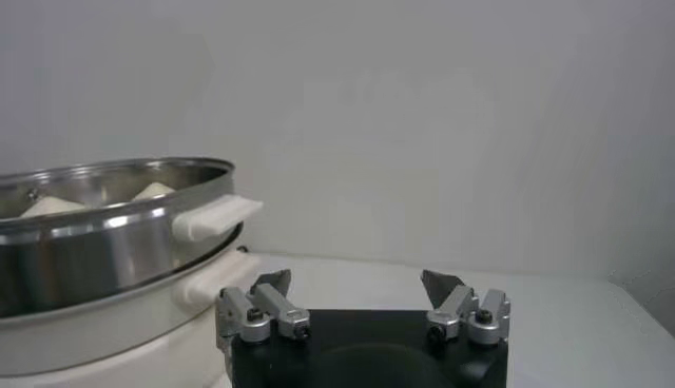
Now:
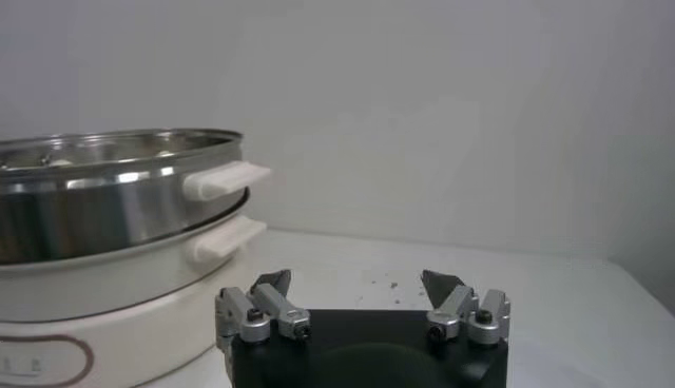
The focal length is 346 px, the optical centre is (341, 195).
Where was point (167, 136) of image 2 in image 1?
[157, 165]
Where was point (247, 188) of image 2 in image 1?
[239, 224]
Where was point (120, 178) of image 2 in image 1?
[108, 223]
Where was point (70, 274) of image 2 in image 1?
[55, 324]
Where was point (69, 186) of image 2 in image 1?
[54, 234]
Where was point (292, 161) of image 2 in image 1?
[285, 185]
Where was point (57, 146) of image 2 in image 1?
[44, 180]
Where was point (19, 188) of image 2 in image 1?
[2, 240]
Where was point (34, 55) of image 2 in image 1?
[22, 82]
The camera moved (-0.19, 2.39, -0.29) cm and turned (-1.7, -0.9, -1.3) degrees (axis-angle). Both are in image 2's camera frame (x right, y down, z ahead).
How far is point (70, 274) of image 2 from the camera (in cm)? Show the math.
Same point in image 1: (55, 324)
Lens distortion: small
With the camera's turn undone = (55, 324) rotated by (1.7, 0.9, 1.3) degrees = (64, 305)
Disparity in y = 305 - 274 = 31 px
Pixels from centre = 305 - 195 = 110 px
Depth = (focal length · move down - pixels from centre · move ahead) / disparity = (346 · 2.39 - 110 · (-0.29)) / 31 = (826.94 - (-31.9)) / 31 = 858.84 / 31 = 27.7 cm
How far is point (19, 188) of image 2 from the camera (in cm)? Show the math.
Same point in image 1: (2, 240)
Lens distortion: small
With the camera's turn undone = (2, 240) rotated by (1.7, 0.9, 1.3) degrees = (13, 222)
Disparity in y = 222 - 188 = 34 px
Pixels from centre = 222 - 195 = 27 px
Depth = (focal length · move down - pixels from centre · move ahead) / disparity = (346 · 2.39 - 27 · (-0.29)) / 34 = (826.94 - (-7.83)) / 34 = 834.77 / 34 = 24.6 cm
